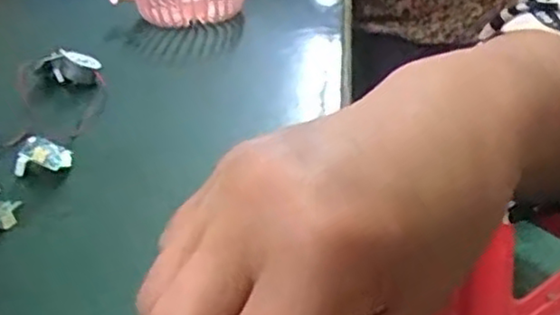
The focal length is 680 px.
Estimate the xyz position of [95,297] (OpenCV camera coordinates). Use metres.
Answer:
(-0.078, 0.059, 0.294)

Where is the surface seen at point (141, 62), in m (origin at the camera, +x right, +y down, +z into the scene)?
(-0.098, -0.068, 0.493)

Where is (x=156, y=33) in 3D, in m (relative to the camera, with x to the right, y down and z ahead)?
(-0.096, -0.096, 0.538)

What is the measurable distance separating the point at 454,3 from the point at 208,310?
0.69m

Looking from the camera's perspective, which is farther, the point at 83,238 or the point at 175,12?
the point at 175,12

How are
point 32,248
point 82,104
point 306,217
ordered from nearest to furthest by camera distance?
1. point 306,217
2. point 32,248
3. point 82,104

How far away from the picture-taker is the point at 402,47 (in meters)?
0.81

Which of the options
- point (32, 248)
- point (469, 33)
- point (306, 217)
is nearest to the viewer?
point (306, 217)

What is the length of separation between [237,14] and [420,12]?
0.32 meters

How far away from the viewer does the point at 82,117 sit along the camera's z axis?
0.43 m

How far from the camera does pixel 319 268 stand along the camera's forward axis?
0.521 feet

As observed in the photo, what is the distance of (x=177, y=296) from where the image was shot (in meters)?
0.17

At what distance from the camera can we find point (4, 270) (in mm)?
300

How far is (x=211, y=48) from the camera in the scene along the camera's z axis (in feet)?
1.67

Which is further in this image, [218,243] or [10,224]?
[10,224]

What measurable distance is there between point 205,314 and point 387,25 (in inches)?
27.55

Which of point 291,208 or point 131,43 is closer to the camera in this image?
point 291,208

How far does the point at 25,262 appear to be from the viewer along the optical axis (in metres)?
0.31

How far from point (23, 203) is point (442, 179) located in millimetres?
226

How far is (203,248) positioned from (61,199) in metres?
0.19

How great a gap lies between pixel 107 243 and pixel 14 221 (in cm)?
4.4

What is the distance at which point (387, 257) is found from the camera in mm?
164

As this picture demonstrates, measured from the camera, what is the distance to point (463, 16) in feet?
2.56
